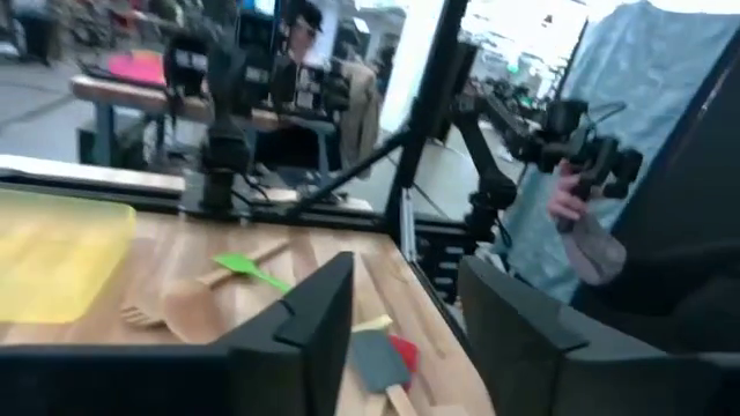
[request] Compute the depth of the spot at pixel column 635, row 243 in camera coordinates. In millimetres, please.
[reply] around 2002 mm
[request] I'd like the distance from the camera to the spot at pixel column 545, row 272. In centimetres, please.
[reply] around 261.5 cm
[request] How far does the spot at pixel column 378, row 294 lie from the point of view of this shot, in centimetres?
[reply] around 62.4 cm
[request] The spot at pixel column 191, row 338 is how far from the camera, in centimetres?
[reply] around 41.6 cm
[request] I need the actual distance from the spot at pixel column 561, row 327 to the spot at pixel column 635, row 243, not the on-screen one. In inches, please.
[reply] around 93.9 in
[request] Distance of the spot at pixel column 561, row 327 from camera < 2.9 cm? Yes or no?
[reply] no
